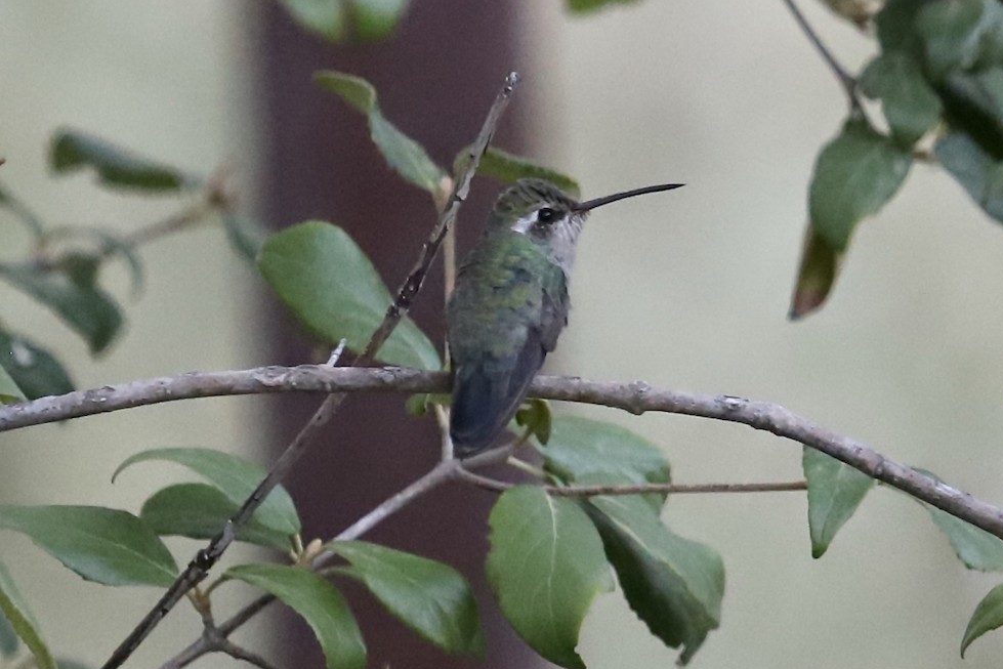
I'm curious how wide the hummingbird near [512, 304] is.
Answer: Approximately 0.027m
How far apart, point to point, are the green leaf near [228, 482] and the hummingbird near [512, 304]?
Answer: Approximately 0.094m
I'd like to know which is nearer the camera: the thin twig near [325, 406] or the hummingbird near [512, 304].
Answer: The thin twig
